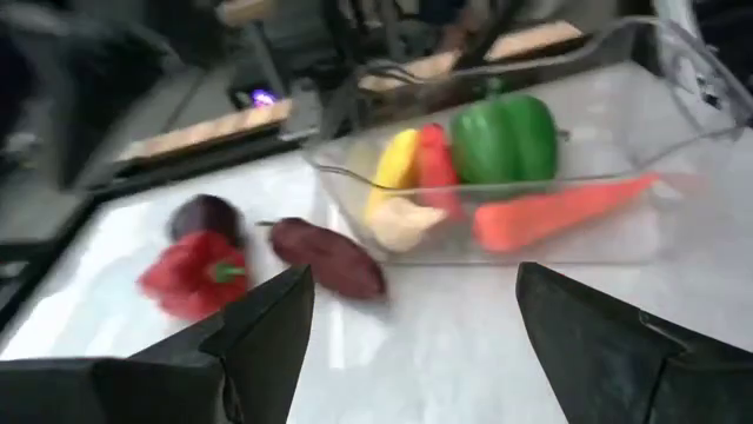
Sliding the carrot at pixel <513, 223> straight sideways out of the frame, which way is the shorter trip, left or right?
[1] right [2] left
-> [1]
If this picture were projected onto a translucent screen, which side would the green pepper at pixel <502, 128> be on for someone watching from behind it: right or left?
[1] right [2] left
-> [2]
If the garlic should be pushed away from the red pepper at pixel <194, 280>, do the fingers go on its right or left side in the camera image?
[1] left [2] right
-> [1]
If the picture were flipped upside down, would the red pepper at pixel <194, 280> be below the green pepper at pixel <502, 128>?
[1] yes [2] no
-> [2]
In a copy of this image mirrored top-to-bottom, is the red pepper at pixel <194, 280> to the right or left of the garlic?
[1] right [2] left
-> [2]
